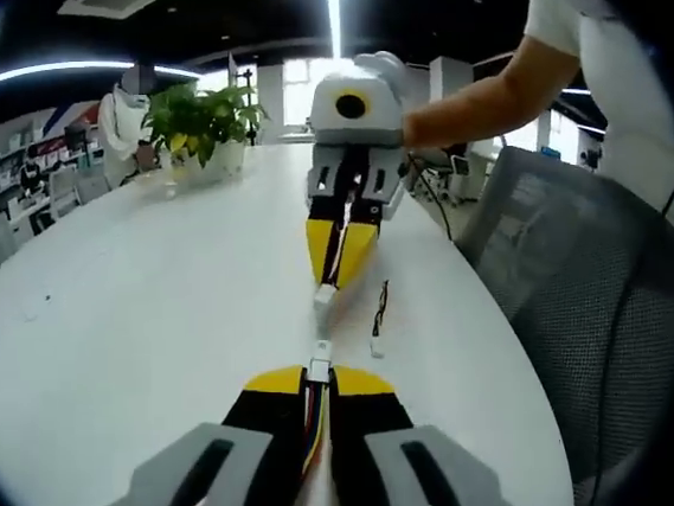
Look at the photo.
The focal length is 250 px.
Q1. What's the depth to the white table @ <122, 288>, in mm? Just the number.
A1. 222

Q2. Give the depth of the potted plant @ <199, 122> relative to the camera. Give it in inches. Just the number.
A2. 20.6

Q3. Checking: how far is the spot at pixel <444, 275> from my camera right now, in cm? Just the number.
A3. 27.4

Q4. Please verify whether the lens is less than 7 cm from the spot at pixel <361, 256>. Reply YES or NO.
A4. NO.

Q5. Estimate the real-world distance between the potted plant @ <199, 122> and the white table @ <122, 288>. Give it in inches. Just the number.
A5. 19.8

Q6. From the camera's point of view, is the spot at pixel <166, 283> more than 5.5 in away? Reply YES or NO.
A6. YES.

